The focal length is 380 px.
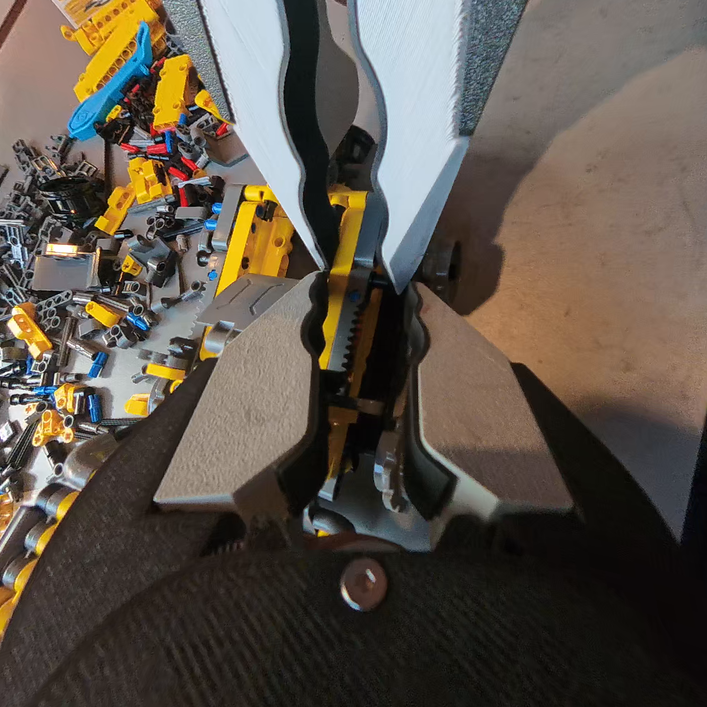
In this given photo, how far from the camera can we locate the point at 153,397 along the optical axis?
15.5 centimetres

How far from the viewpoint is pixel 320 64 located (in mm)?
112

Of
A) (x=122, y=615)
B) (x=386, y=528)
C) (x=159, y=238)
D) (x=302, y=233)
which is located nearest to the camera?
(x=122, y=615)

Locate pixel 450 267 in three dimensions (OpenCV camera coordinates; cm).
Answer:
(4.4, -3.9, 16.6)

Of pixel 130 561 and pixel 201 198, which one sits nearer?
pixel 130 561

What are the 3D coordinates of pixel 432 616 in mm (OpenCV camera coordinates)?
(10, 32, 50)

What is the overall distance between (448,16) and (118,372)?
244 millimetres

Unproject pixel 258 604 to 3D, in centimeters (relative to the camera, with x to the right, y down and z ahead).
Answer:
(-1.2, 3.1, 5.2)

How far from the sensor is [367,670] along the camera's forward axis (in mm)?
46

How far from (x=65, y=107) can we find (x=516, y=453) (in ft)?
1.350

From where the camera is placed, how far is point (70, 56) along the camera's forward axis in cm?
31.1

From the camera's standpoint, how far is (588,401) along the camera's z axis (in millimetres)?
158

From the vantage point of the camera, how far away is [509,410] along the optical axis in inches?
3.14

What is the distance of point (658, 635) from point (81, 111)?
399 millimetres

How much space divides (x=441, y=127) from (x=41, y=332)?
0.277m

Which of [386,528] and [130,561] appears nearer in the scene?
[130,561]

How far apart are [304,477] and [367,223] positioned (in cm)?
10.1

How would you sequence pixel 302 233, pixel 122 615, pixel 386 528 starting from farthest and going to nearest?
pixel 386 528, pixel 302 233, pixel 122 615

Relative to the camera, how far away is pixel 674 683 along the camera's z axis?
4.5 centimetres

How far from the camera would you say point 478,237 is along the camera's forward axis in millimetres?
182

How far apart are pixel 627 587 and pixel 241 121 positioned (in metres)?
0.136

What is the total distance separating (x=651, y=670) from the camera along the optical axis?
0.148 ft
